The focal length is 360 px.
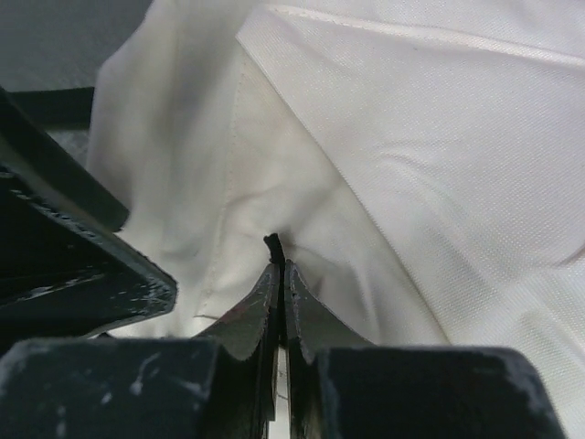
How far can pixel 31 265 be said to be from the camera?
98mm

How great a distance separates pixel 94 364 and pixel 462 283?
128mm

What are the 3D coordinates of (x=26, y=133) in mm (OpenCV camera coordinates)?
(-109, -37, 144)

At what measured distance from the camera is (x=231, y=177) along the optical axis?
0.159 m

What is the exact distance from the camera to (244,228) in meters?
0.158

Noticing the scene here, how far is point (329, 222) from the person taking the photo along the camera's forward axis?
5.86 inches

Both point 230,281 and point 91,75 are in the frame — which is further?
point 91,75

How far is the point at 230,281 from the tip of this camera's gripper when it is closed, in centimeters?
2.7

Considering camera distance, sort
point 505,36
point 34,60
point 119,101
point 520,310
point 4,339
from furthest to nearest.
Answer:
point 34,60, point 119,101, point 505,36, point 520,310, point 4,339

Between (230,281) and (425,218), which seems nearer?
(425,218)

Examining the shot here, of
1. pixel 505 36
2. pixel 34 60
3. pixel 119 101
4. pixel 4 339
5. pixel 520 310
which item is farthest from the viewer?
pixel 34 60

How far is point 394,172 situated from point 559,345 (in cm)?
8.3

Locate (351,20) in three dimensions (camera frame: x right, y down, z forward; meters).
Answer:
(0.026, -0.088, 0.155)

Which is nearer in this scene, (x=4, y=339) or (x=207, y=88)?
(x=4, y=339)

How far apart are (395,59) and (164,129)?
0.114 metres

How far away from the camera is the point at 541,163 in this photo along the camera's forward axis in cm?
13.1

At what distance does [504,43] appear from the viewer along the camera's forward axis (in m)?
0.145

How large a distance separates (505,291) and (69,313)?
0.147m

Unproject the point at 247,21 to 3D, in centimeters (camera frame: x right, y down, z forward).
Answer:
(-2.0, -8.9, 15.7)

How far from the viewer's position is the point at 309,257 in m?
0.151

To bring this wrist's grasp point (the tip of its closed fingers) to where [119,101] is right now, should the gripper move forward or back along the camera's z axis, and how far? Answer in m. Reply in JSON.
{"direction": "forward", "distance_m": 0.037}

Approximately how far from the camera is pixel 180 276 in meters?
0.169

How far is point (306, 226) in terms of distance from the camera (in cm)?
15.2

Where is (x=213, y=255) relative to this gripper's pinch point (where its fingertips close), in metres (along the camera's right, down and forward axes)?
(-0.032, -0.005, 0.013)

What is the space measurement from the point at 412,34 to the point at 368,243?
91 millimetres

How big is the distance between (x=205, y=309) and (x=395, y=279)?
0.085 m

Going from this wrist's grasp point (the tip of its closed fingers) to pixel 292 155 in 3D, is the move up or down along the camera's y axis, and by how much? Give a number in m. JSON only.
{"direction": "up", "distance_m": 0.049}
